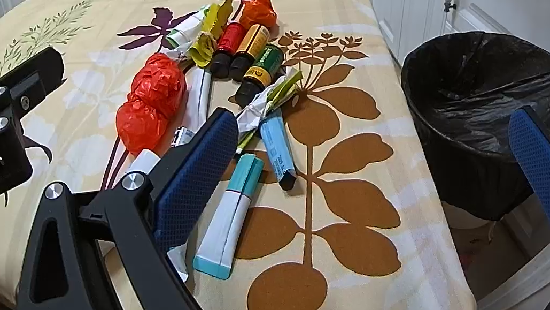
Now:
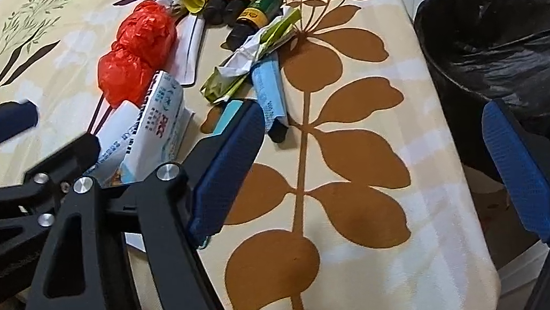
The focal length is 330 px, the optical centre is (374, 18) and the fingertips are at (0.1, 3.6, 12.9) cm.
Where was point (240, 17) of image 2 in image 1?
[246, 75]
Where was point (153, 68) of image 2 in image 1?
[167, 119]
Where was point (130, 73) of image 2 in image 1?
[149, 124]
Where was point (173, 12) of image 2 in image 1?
[180, 62]
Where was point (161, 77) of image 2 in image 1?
[182, 133]
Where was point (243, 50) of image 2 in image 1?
[252, 107]
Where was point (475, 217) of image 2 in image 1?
[455, 252]
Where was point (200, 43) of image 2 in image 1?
[209, 95]
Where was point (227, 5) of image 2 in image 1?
[232, 61]
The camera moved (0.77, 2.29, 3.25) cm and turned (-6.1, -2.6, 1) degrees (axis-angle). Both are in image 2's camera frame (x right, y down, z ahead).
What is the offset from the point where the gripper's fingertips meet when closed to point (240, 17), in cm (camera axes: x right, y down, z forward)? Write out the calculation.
Same point in image 1: (246, 75)
Lens distortion: small
With the camera's turn undone = (246, 75) rotated by (6.1, 2.6, -1) degrees = (265, 41)
Parallax in x = 265 - 240 = 25 px
Pixels from centre = 265 - 374 = -109 px
Depth = (focal length · move right - pixels from centre · move ahead) / parallax = (330 · 0.77 - (-109) · 3.25) / 25 = (254.1 - (-354.25)) / 25 = 608.35 / 25 = 24.3 cm
Right of the camera ≈ -10.5 cm
Down from the camera ≈ 0.0 cm
Offset = (right, down, depth) - fingertips = (-10.5, 0.0, 24.3) - (0.1, 3.6, 12.9) = (-10.6, -3.6, 11.4) cm
Would closing now pinch that exact spot? no
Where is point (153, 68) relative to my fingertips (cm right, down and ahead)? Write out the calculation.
Same point in image 1: (167, 119)
Lens distortion: significant, but it mostly cancels in the depth
With the camera's turn undone = (167, 119) rotated by (6.1, 2.6, -1) degrees = (194, 83)
Parallax in x = 194 - 153 = 41 px
Pixels from centre = 194 - 374 = -180 px
Depth = (focal length · move right - pixels from centre · move ahead) / parallax = (330 · 0.77 - (-180) · 3.25) / 41 = (254.1 - (-585)) / 41 = 839.1 / 41 = 20.5 cm
Right of the camera ≈ -16.6 cm
Down from the camera ≈ 3.8 cm
Offset = (right, down, depth) - fingertips = (-16.6, 3.8, 20.5) - (0.1, 3.6, 12.9) = (-16.7, 0.2, 7.6) cm
Would closing now pinch that exact spot? no
